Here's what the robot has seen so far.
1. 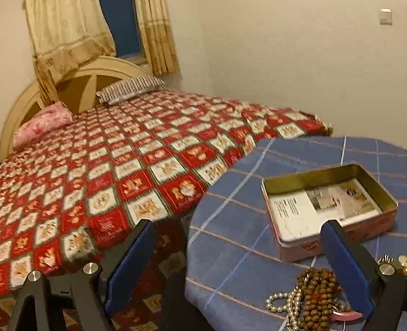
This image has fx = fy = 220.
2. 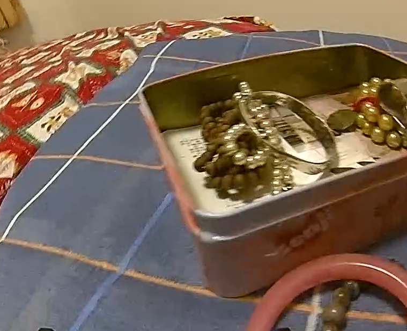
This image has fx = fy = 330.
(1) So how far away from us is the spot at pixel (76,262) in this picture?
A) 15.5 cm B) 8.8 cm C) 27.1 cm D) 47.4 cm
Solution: A) 15.5 cm
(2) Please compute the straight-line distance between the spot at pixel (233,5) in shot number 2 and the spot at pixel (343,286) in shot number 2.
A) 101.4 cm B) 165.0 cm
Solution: B) 165.0 cm
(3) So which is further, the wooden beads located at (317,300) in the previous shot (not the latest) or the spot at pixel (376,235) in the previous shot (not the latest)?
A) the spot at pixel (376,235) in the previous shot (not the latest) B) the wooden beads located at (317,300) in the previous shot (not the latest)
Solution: A) the spot at pixel (376,235) in the previous shot (not the latest)
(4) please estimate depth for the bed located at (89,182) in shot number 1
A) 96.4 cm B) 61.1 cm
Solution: B) 61.1 cm
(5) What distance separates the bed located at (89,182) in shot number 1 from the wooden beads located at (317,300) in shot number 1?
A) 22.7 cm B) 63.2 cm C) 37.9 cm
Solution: B) 63.2 cm
